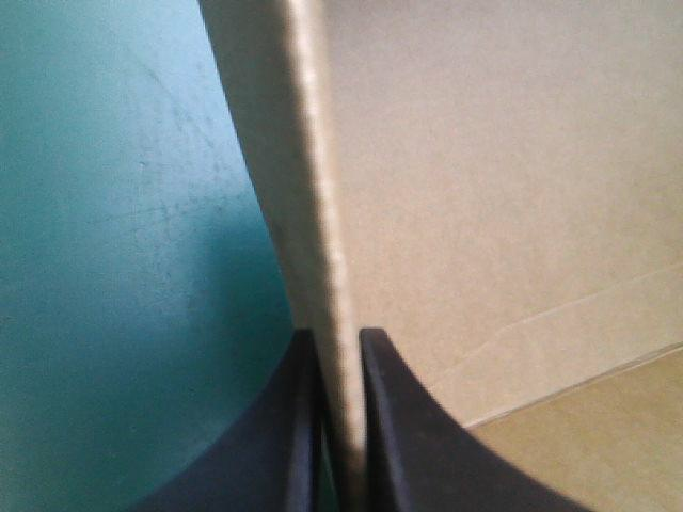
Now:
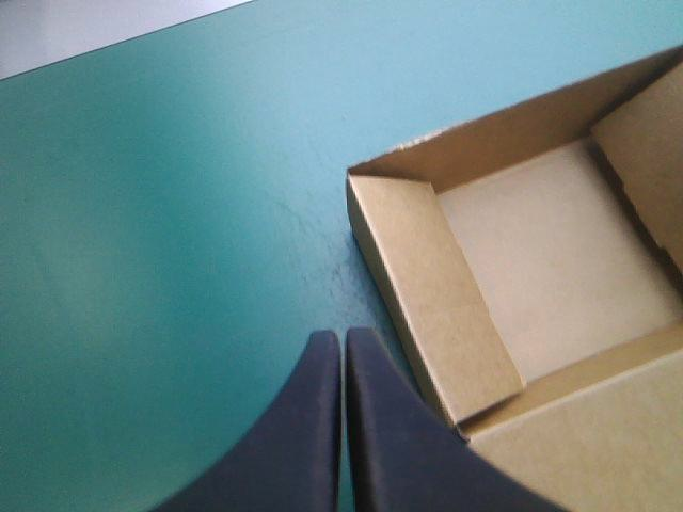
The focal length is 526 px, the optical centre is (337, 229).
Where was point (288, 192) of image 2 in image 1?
[164, 54]
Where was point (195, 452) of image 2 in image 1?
out of view
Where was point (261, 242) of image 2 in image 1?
[98, 129]
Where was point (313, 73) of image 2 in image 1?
out of view
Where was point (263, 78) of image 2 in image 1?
out of view
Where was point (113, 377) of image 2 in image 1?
out of view
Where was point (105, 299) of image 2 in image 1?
out of view
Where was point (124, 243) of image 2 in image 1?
out of view
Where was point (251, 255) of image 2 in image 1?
[74, 147]
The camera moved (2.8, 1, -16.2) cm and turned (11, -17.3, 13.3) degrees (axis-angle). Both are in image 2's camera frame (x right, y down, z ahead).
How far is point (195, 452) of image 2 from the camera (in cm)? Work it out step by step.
Match in image 1: out of view, so can't triangulate
Estimated depth ≈ 39.0 cm
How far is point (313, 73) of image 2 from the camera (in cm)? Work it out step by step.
Match in image 1: out of view, so can't triangulate
Estimated depth ≈ 49.0 cm
